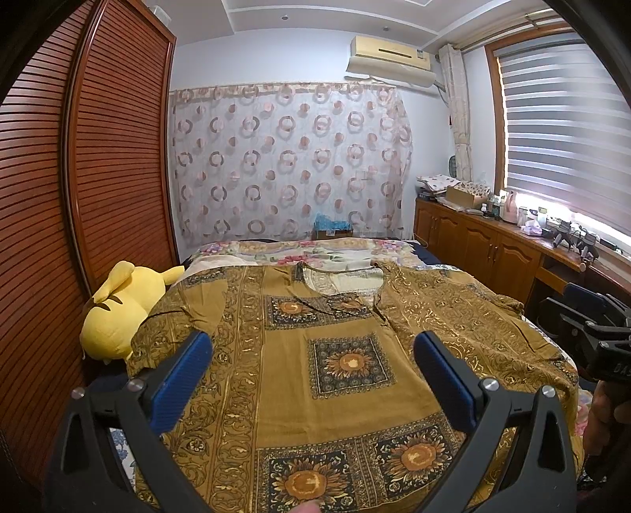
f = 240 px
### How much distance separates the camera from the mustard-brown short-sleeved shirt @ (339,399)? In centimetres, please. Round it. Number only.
23

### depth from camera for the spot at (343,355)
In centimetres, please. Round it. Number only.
30

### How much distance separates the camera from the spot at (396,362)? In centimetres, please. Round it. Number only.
28

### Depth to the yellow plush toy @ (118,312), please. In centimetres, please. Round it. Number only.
51

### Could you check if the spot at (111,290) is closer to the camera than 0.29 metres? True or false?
False

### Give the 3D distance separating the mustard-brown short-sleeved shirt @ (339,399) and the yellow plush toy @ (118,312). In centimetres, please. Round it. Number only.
64

